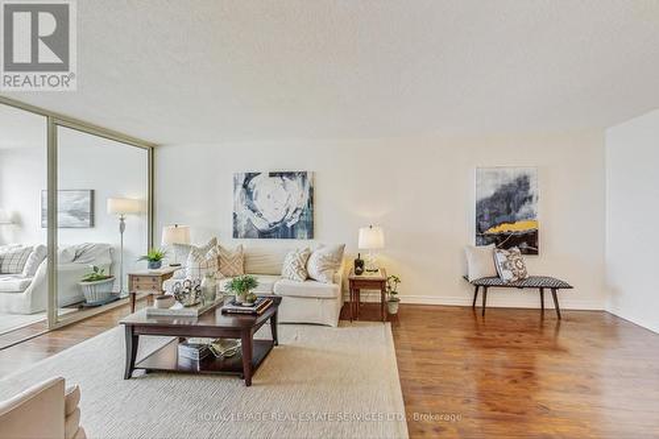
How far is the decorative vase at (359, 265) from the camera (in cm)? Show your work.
Edges: (359, 253), (359, 275)
Physical size ≈ 29.9 cm
Size in pixels = 275 − 253 = 22 px
Focal length ≈ 300 px
Distance = focal length × physical size / size in pixels = 300 × 29.9 / 22 = 407.7 cm
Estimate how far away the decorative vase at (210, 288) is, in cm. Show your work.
Edges: (207, 273), (210, 302)
Physical size ≈ 26.7 cm
Size in pixels = √((210 − 207)² + (302 − 273)²) = 29 px
Distance = focal length × physical size / size in pixels = 300 × 26.7 / 29 = 276.2 cm
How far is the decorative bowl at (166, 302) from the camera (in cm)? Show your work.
Edges: (154, 301), (175, 301)
Physical size ≈ 18.4 cm
Size in pixels = 175 − 154 = 21 px
Distance = focal length × physical size / size in pixels = 300 × 18.4 / 21 = 262.9 cm
